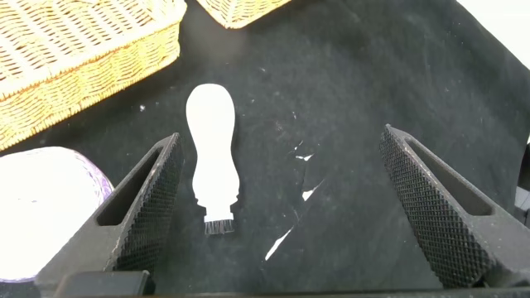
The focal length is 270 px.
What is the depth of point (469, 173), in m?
0.397
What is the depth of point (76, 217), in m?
0.129
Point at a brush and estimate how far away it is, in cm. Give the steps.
Position in the image: (211, 157)
Endpoints: (208, 83), (218, 234)
Size in pixels = √((218 - 208)² + (234 - 83)²) = 151 px
True size ≈ 14.9 cm
Depth = focal length × true size / size in pixels = 270 × 14.9 / 151 = 26.6 cm
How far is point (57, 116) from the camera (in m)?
0.240
